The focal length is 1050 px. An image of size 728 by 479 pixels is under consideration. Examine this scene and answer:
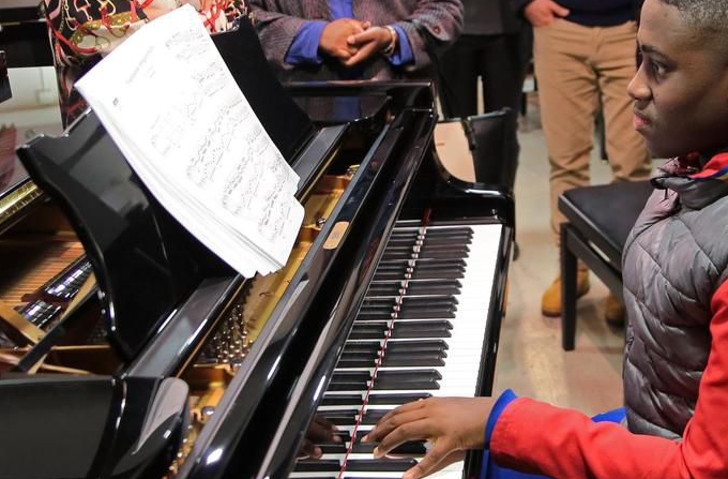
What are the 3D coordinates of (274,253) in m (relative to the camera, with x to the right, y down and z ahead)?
(-0.12, 0.02, 1.42)

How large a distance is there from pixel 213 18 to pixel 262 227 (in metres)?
0.95

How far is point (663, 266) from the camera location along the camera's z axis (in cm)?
123

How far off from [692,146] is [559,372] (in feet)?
6.53

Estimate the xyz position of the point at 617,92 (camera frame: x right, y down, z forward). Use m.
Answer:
(0.84, -0.48, 3.40)

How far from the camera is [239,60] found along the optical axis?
5.59 feet

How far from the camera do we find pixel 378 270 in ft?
5.93

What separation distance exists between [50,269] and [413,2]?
136cm

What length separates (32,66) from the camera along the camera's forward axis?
10.0 ft

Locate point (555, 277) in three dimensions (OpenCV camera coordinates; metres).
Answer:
(0.70, 0.14, 3.78)

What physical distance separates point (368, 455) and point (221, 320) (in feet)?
0.81

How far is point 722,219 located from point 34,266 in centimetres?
114

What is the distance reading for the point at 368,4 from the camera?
2733 millimetres

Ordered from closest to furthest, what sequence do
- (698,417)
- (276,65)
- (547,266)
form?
(698,417) → (276,65) → (547,266)

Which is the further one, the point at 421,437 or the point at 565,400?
the point at 565,400

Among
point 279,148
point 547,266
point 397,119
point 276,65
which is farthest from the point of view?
point 547,266

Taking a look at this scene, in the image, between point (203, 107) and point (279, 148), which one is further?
point (279, 148)

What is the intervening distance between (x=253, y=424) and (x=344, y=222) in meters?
0.54

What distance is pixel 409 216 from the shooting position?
6.79ft

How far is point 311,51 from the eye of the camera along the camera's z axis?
102 inches

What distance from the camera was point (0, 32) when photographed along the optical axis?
3143 millimetres

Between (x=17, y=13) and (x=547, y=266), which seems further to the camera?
(x=547, y=266)

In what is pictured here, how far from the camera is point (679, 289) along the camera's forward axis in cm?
120
